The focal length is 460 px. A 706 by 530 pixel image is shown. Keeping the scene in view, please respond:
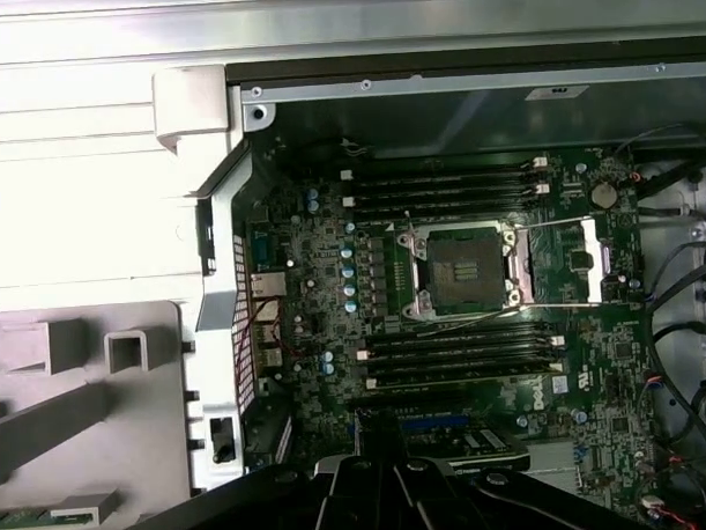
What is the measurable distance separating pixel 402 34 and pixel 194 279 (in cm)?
26.2

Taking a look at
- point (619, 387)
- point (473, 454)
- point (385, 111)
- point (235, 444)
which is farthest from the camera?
point (619, 387)

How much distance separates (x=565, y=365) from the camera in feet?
1.171

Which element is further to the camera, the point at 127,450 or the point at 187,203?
the point at 127,450

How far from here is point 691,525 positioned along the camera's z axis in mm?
333

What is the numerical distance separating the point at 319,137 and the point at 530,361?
22.9cm

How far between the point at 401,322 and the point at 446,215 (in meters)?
0.090

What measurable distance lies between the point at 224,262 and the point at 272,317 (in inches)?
4.46

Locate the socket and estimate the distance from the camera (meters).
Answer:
(466, 271), 0.355 meters

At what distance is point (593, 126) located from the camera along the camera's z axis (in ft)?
1.032

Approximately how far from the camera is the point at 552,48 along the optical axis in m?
0.213

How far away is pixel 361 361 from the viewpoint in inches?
13.77

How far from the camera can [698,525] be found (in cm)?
33.7

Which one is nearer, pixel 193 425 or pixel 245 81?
pixel 245 81

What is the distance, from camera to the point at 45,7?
0.376m

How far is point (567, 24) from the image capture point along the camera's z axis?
0.380 metres

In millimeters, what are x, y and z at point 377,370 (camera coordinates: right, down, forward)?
(18, 80, 343)

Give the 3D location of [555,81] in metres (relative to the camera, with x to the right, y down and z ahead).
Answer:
(0.093, -0.084, 0.212)
